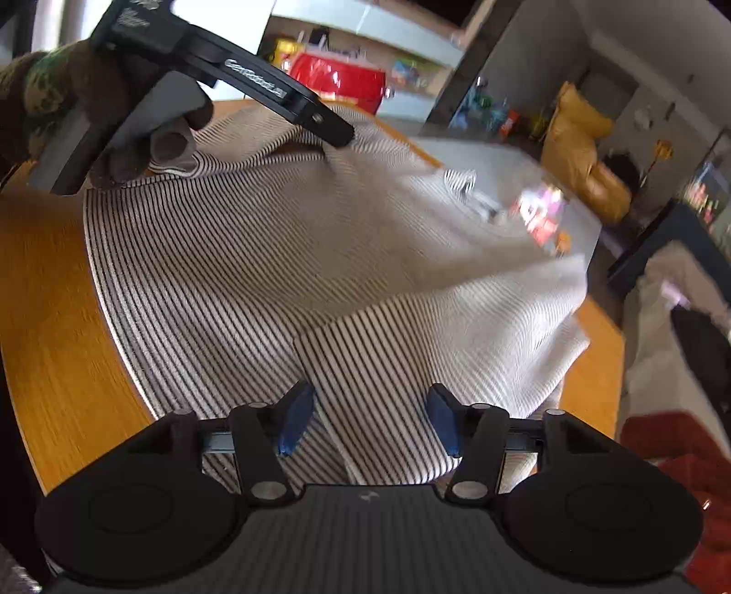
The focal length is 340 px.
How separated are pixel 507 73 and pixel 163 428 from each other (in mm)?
4208

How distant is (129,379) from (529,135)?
6028 millimetres

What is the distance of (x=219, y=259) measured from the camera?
0.18 m

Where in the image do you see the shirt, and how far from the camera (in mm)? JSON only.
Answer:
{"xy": [274, 256], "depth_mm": 200}

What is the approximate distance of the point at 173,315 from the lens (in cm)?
14.6

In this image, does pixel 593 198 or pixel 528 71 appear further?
pixel 528 71

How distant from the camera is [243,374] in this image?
0.471 feet

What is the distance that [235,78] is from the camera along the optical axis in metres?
0.14

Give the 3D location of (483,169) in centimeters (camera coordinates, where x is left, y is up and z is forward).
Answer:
(-35.3, 44.1, 95.9)

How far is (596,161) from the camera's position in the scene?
200.4cm

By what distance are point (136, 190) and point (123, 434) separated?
0.15m

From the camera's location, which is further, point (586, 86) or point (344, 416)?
point (586, 86)

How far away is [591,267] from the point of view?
2080 millimetres

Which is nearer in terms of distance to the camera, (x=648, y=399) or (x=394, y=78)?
(x=648, y=399)

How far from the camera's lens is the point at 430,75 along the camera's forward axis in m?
2.23

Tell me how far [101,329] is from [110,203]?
88 mm

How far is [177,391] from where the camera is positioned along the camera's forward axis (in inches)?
5.10

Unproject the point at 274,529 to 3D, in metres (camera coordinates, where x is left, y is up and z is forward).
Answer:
(0.016, -0.036, 0.047)
